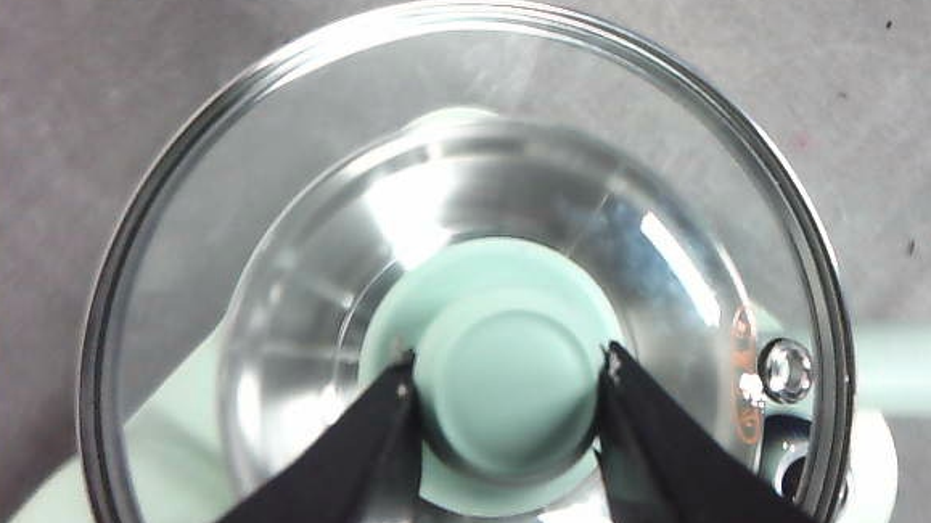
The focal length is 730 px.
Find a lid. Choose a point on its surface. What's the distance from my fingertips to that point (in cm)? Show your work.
Where the fingertips would meet: pixel (516, 370), depth: about 12.3 cm
Lid: pixel (478, 185), depth: about 18.0 cm
Ahead = object depth - fingertip depth = 18.0 - 12.3 = 5.7 cm
Right of the fingertips: about -0.9 cm
Down from the fingertips: about -3.2 cm
Total distance = sqrt(ahead^2 + right^2 + down^2) = sqrt(5.7^2 + (-0.9)^2 + (-3.2)^2) = 6.6 cm
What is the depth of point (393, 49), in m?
0.159
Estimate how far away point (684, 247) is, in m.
0.168
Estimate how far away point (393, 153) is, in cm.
16.9
